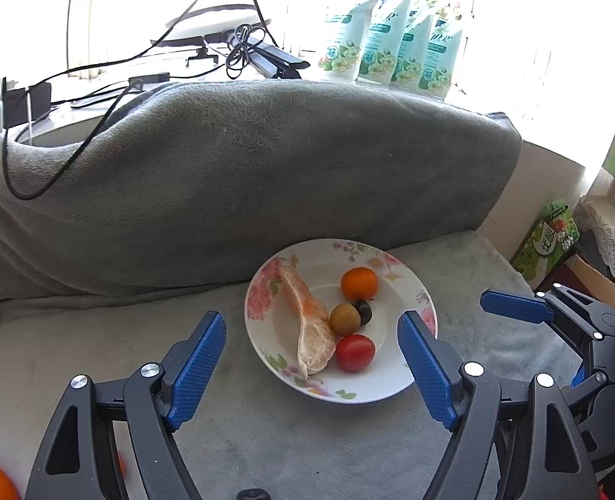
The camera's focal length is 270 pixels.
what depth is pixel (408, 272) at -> 275 millimeters
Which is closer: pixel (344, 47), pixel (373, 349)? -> Pixel (373, 349)
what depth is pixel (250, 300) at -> 231 millimeters
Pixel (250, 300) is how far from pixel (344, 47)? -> 359 millimeters
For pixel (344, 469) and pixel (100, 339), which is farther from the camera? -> Pixel (100, 339)
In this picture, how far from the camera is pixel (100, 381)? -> 171 millimeters
